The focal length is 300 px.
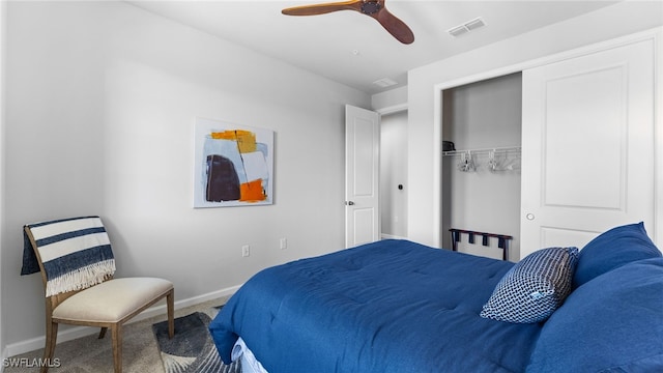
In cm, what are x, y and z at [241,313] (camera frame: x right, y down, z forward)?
(-46, 65, 152)

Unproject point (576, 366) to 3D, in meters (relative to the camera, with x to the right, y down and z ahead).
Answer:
(0.50, 0.36, 0.61)

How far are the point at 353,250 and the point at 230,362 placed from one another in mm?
988

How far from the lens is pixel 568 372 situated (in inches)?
24.0

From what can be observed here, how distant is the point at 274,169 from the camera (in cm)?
339

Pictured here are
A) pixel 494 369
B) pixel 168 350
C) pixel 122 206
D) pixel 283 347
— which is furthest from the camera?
pixel 122 206

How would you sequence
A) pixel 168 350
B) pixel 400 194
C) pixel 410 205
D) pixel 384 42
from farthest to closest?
pixel 400 194, pixel 410 205, pixel 384 42, pixel 168 350

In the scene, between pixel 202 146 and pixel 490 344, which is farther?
pixel 202 146

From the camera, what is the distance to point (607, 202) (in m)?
2.39

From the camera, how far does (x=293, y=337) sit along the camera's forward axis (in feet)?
3.94

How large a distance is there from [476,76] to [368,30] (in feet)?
4.14

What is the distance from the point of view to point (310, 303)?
1256mm

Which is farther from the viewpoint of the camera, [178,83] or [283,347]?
[178,83]

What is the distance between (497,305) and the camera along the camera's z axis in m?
1.07

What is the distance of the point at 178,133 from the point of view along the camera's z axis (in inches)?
106

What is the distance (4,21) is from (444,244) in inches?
180

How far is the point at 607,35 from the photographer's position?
7.84ft

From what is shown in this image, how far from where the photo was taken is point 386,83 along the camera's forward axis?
4.11 metres

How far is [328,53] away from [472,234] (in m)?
2.78

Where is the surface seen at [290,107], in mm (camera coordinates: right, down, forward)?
(-490, -949, 3576)

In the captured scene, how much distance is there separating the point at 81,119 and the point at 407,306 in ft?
8.46

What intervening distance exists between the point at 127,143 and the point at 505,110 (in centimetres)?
397

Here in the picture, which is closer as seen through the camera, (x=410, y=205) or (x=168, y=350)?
(x=168, y=350)
